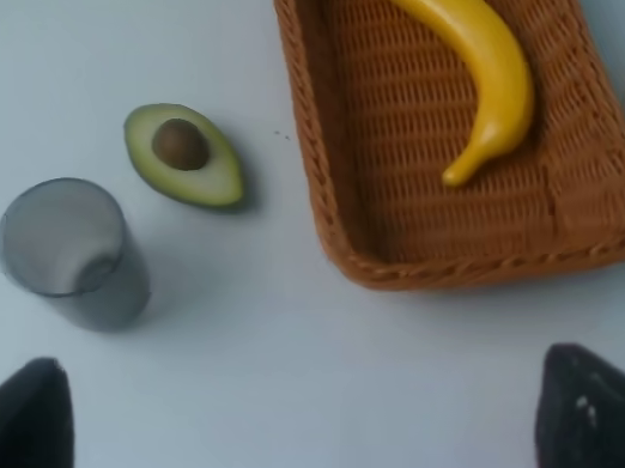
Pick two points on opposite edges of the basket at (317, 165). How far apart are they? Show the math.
Actual span ≈ 19.4 cm
Edges: (295, 114), (599, 59)
Span in the image = √((599 - 295)² + (114 - 59)²) = 309 px
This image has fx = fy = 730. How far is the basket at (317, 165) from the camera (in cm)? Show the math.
Distance = focal length · actual span / span in the image = 730 · 19.4 / 309 = 45.8 cm
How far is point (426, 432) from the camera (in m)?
0.441
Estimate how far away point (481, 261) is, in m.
0.412
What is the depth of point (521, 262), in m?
0.412
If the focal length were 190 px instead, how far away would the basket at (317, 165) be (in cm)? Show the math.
Distance = focal length · actual span / span in the image = 190 · 19.4 / 309 = 11.9 cm
